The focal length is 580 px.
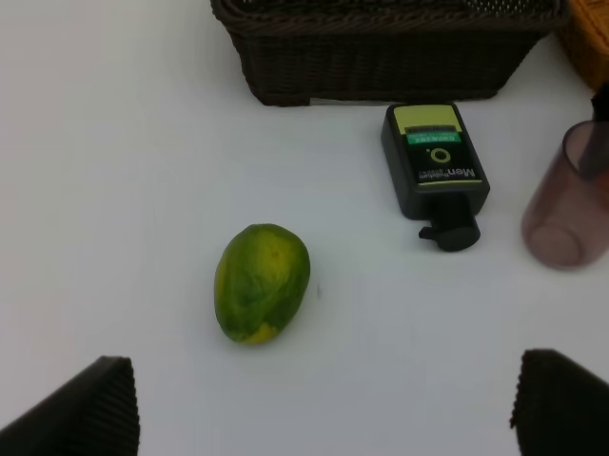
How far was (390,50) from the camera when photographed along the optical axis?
1.579ft

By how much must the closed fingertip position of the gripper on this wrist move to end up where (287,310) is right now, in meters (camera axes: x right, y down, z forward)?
(-0.017, 0.020, 0.242)

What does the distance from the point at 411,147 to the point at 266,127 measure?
0.134 metres

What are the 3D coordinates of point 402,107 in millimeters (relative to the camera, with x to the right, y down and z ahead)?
(78, -105, 490)

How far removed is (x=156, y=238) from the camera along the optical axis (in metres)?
0.436

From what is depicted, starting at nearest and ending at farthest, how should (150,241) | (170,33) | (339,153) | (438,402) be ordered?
(438,402) → (150,241) → (339,153) → (170,33)

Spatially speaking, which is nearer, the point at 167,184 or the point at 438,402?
the point at 438,402

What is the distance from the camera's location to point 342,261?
0.436 m

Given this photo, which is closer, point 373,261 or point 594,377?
point 594,377

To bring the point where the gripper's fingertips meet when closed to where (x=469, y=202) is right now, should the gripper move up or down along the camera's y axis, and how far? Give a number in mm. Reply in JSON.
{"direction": "up", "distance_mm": 53}

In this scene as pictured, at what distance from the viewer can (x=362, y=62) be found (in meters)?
0.492

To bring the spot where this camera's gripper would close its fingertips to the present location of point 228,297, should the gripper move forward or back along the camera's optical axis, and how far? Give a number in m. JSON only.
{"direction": "forward", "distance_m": 0.232}

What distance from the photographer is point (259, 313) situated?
0.353m

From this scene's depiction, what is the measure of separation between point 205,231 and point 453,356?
0.668 ft

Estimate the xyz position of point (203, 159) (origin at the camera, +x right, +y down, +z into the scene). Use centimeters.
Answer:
(-9.0, -6.2, 48.7)

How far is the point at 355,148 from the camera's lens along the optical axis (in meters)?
0.508

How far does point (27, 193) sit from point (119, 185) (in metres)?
0.069

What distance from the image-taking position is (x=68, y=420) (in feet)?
0.307

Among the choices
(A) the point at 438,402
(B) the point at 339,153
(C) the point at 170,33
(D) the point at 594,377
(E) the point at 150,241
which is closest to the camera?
(D) the point at 594,377

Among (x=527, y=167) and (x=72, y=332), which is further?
(x=527, y=167)

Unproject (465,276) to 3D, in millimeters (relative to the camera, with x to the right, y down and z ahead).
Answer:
(117, 34, 435)

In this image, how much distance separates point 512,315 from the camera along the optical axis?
16.46 inches

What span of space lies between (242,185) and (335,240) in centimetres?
9.2

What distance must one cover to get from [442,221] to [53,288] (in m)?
0.282

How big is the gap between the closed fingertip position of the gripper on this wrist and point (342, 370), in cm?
26.8

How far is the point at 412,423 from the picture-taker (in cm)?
36.7

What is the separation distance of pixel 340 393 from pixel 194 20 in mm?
416
